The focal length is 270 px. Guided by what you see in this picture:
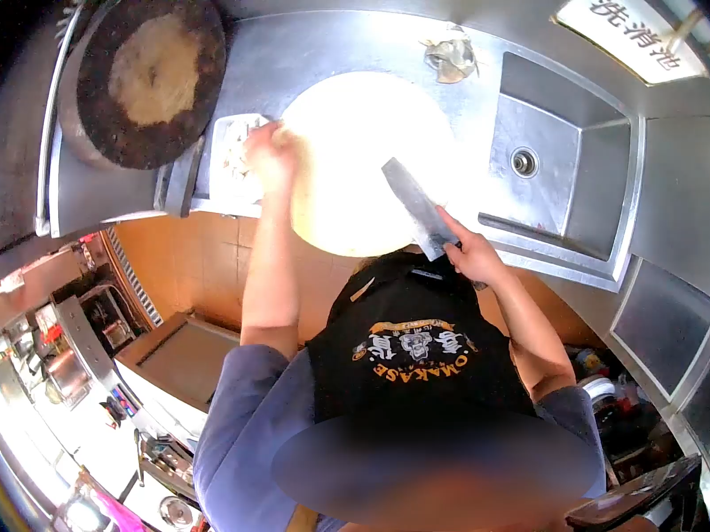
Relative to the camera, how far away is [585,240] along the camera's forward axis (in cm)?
64.5

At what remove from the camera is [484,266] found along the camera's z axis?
41.8cm

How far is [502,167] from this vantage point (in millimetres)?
747

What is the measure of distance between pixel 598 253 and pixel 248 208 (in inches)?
40.15

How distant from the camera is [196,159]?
22.91 inches

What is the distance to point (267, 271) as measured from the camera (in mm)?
395

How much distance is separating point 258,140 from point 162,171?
0.39 m

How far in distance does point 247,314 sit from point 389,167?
360 mm

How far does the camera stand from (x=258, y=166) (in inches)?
16.80

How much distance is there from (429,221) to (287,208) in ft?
0.85

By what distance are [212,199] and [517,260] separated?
30.31 inches

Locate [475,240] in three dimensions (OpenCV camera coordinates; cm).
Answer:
(20.5, -4.5, 43.3)

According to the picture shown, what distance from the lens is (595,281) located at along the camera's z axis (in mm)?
521

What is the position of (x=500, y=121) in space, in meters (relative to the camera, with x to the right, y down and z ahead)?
(0.459, -0.474, 0.699)

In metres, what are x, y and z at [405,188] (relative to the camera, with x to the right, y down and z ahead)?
(0.093, -0.144, 0.488)

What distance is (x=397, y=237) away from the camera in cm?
53.9

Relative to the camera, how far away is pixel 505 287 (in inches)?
15.75
